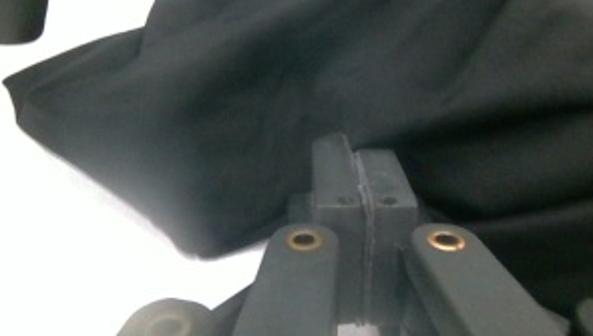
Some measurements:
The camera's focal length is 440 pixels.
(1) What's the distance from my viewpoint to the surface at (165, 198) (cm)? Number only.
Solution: 13.4
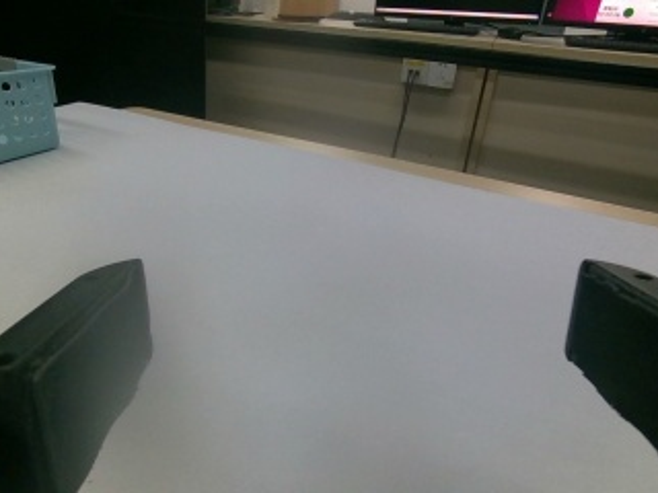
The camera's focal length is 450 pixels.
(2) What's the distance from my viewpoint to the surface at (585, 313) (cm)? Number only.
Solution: 8.8
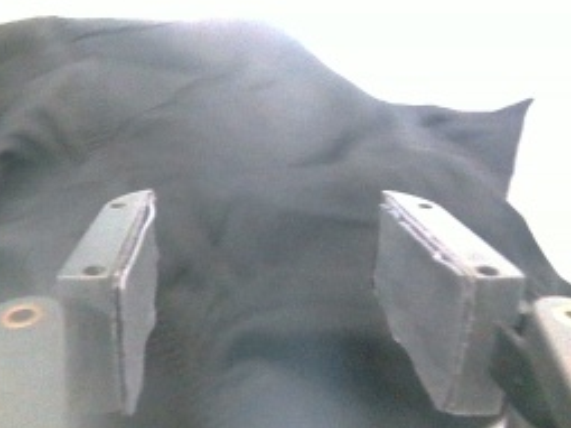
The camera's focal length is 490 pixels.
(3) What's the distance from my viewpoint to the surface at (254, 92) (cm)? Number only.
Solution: 22.9
